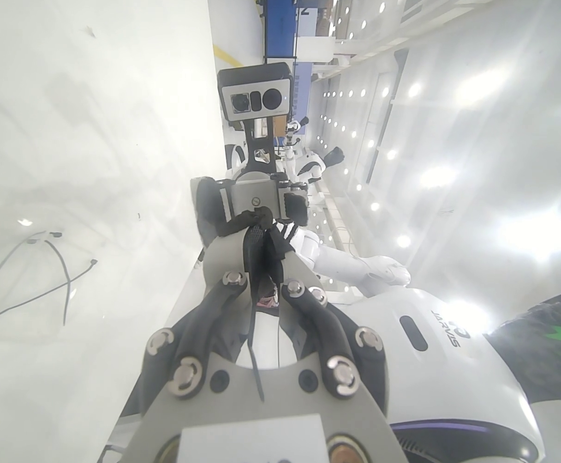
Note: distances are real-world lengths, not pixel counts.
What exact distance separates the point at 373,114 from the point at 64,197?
6872 mm

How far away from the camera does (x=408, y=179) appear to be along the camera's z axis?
4743 mm

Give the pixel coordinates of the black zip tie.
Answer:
[251,333]

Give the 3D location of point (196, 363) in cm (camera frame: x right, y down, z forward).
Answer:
(-2.5, 3.9, 5.8)

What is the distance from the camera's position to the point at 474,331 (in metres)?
0.407

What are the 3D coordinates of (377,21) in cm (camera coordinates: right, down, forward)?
(221.2, -485.6, 499.0)

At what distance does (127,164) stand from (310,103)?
6816 millimetres

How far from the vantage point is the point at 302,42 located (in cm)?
502.5

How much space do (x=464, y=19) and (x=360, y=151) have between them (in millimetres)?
2856

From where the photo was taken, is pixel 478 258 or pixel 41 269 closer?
pixel 41 269

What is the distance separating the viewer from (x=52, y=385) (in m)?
0.182

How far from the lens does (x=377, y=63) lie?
5.405 meters

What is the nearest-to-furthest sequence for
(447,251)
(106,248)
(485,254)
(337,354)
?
(337,354), (106,248), (485,254), (447,251)

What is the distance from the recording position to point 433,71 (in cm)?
423.3

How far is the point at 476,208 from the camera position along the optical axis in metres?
3.647

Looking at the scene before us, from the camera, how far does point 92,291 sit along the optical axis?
0.222 meters

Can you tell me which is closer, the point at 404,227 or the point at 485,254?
the point at 485,254

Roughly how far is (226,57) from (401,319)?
345.7 centimetres
